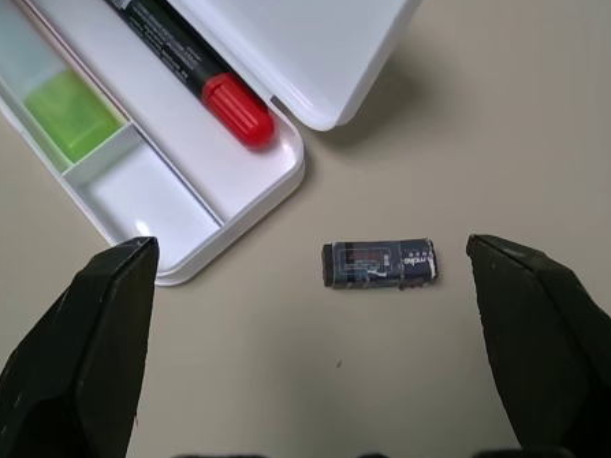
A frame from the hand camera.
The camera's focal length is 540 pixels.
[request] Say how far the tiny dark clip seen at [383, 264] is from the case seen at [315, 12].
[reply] 9.6cm.
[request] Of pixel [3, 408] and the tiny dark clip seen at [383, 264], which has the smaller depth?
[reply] Pixel [3, 408].
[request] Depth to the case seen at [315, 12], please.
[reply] 19.6cm.
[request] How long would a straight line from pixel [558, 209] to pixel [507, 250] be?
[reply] 13.3cm.
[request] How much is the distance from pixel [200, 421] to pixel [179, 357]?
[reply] 2.5cm.
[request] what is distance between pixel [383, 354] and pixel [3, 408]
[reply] 15.7cm.
